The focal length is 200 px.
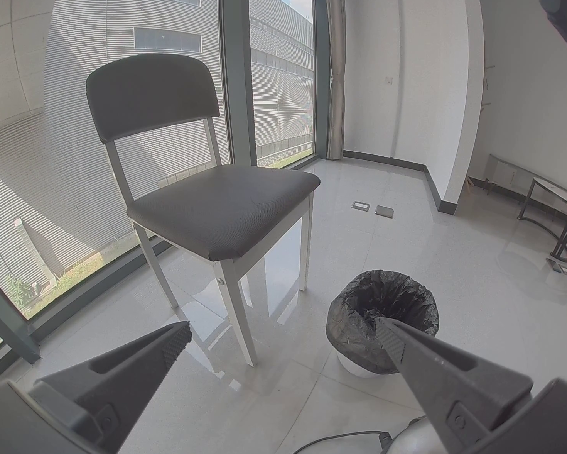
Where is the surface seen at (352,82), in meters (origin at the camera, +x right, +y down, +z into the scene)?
(0.889, -1.835, 2.135)

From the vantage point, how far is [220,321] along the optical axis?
24.74 inches

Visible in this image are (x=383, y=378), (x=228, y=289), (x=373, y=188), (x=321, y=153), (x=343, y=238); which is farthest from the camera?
(x=321, y=153)

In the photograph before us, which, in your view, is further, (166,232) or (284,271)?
(284,271)

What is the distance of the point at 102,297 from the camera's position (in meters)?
0.630

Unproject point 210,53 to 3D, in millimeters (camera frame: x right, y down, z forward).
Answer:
(-427, -1043, 916)

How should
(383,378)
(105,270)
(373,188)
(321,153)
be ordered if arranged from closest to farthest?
(383,378) < (105,270) < (373,188) < (321,153)

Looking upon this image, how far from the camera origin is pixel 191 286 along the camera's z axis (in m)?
0.751

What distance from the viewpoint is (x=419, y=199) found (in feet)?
4.875

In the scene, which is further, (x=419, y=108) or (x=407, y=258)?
(x=419, y=108)

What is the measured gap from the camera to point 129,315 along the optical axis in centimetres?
59.2

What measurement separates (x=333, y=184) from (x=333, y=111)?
1.124 metres

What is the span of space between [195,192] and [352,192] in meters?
1.381

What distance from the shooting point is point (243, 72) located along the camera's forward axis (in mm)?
1003

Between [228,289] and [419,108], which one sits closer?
[228,289]

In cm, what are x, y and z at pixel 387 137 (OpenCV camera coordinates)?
(134.7, -114.7, 228.2)

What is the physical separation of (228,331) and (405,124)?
277.6 centimetres

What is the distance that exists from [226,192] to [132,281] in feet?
2.281

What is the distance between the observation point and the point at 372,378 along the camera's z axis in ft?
1.528

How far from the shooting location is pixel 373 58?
186.0 cm

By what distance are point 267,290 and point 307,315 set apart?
18.5 centimetres

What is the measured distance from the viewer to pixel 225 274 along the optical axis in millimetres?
310

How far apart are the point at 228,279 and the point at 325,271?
1.966 ft
